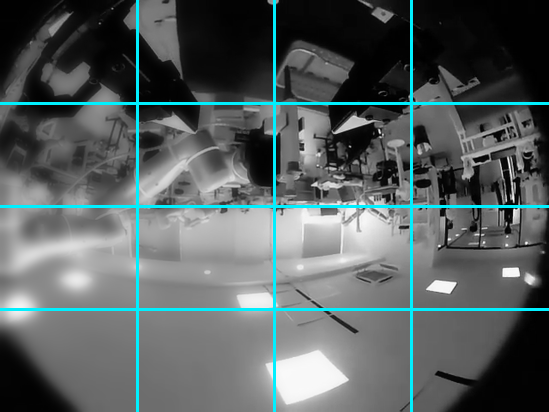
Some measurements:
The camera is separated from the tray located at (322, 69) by 0.42m.
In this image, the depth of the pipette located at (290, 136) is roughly 0.24m.
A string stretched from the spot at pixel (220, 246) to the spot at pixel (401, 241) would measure 5.11m.
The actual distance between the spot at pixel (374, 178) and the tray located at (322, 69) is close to 2.14m.
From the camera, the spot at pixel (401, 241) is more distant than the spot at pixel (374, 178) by 1.73m.
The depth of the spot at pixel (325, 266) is 4.41m.
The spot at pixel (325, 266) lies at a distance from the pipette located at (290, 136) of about 4.85m.
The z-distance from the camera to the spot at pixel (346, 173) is 1.76m.
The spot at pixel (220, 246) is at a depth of 4.93m.
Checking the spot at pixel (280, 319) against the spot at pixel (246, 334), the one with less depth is the spot at pixel (246, 334).
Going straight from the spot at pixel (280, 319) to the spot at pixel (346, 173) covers 2.08m.
